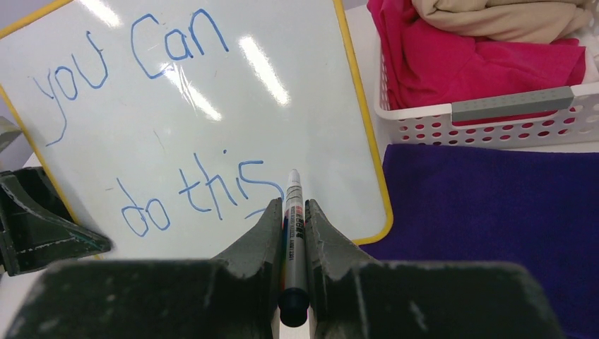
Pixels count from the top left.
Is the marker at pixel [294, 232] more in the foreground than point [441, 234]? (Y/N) Y
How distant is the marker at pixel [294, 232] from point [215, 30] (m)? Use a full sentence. In the real scene, point [215, 30] and the marker at pixel [294, 232] are separated by 0.203m, point to point.
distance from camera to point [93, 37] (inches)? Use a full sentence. From the lens, point [93, 37] is about 10.4in away.
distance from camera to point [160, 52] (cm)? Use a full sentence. Seen from the camera, point [160, 52] lies at a depth of 26.0cm.
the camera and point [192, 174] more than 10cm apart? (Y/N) Y
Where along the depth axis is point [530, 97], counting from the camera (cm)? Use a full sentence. In this image, the depth of point [530, 97] is roughly 23.3cm.
